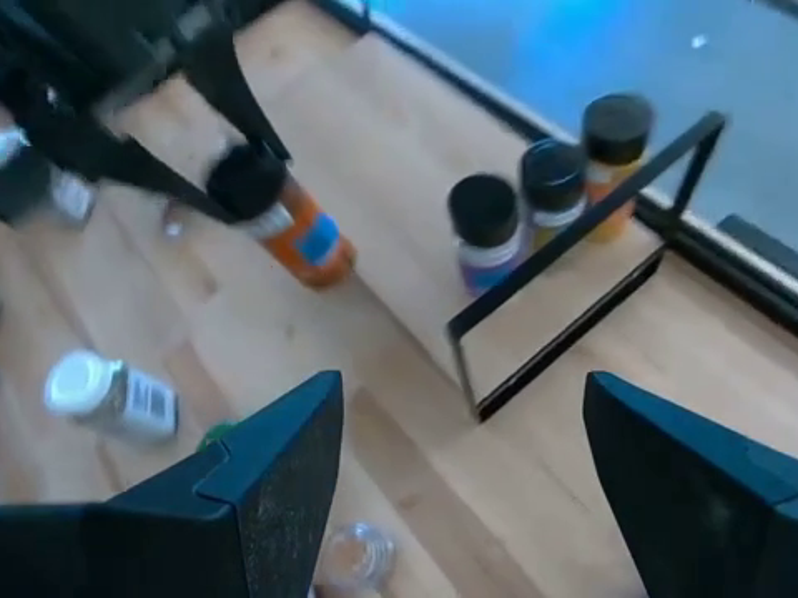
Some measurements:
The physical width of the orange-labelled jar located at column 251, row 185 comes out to 0.04 m.
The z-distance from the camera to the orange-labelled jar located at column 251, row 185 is 0.29 m.
